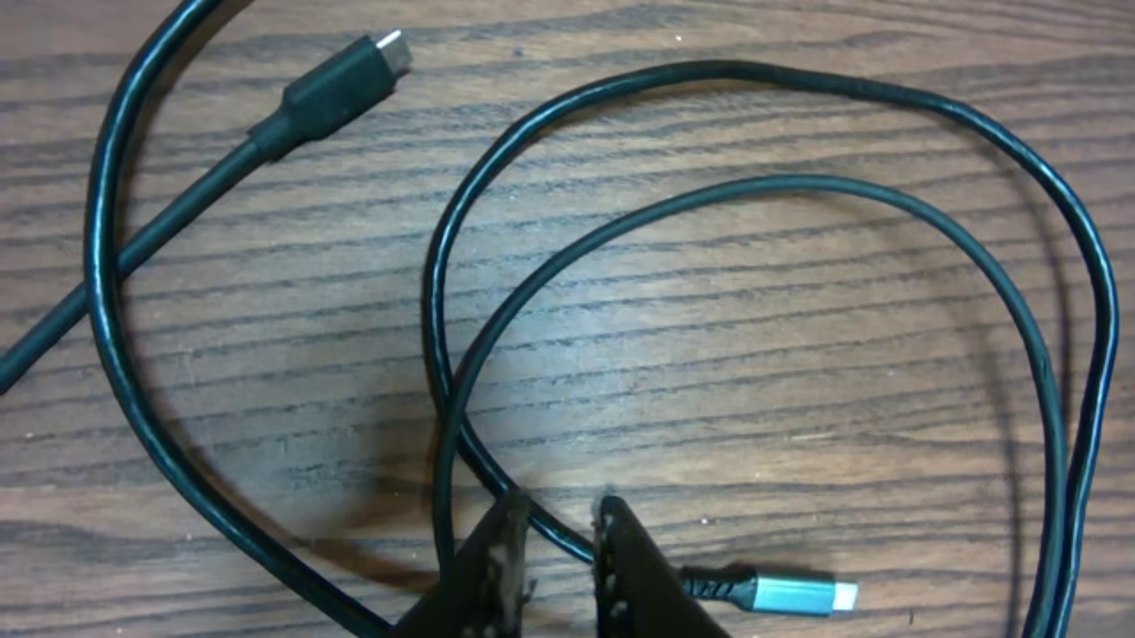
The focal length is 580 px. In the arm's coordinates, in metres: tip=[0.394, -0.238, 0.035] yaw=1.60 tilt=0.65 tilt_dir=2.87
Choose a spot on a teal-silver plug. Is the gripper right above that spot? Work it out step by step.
Teal-silver plug: at (793, 594)
Where the gripper would land: (526, 491)
Gap right in the image ≈ 0.063 m
Gap up in the image ≈ -0.024 m
Image right, in the arm's axes = (cos(yaw), sin(yaw)) = (cos(1.60), sin(1.60)) = (-0.029, 1.000)
Image up, in the arm's axes = (-sin(yaw), cos(yaw)) = (-1.000, -0.029)
Move = gap right × image right + gap up × image up = 0.063 × (-0.029, 1.000) + (-0.024) × (-1.000, -0.029) = (0.022, 0.064) m
New position = tip + move = (0.394, -0.238) + (0.022, 0.064) = (0.416, -0.174) m
Length of the move = √(0.022² + 0.064²) = 0.068 m
Lined up (within 0.02 m)? 0.068 ≥ 0.02, so no
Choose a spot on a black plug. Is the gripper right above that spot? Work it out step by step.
Black plug: at (337, 80)
Where the gripper would land: (526, 491)
Gap right in the image ≈ -0.046 m
Gap up in the image ≈ 0.091 m
Image right, in the arm's axes = (cos(yaw), sin(yaw)) = (cos(1.60), sin(1.60)) = (-0.029, 1.000)
Image up, in the arm's axes = (-sin(yaw), cos(yaw)) = (-1.000, -0.029)
Move = gap right × image right + gap up × image up = -0.046 × (-0.029, 1.000) + 0.091 × (-1.000, -0.029) = (-0.090, -0.049) m
New position = tip + move = (0.394, -0.238) + (-0.090, -0.049) = (0.304, -0.287) m
Length of the move = √((-0.090)² + (-0.049)²) = 0.102 m
Lined up (within 0.02 m)? 0.102 ≥ 0.02, so no
